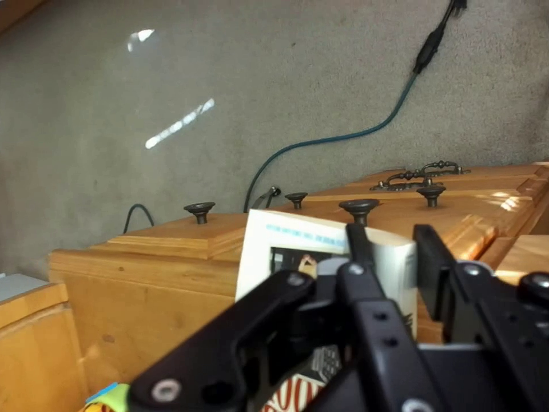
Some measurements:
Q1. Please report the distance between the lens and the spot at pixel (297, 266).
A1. Roughly 7.1 in.

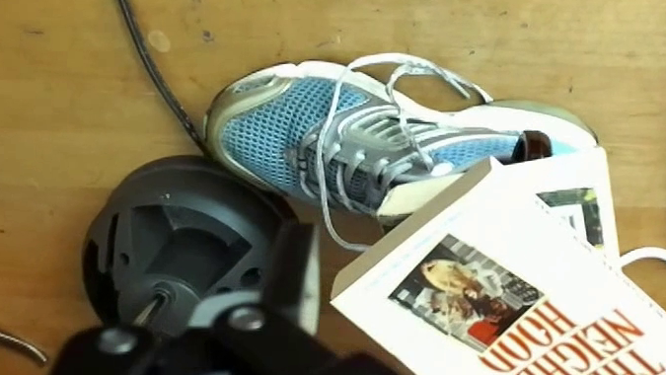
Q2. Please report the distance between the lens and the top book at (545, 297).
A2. Roughly 13.0 in.

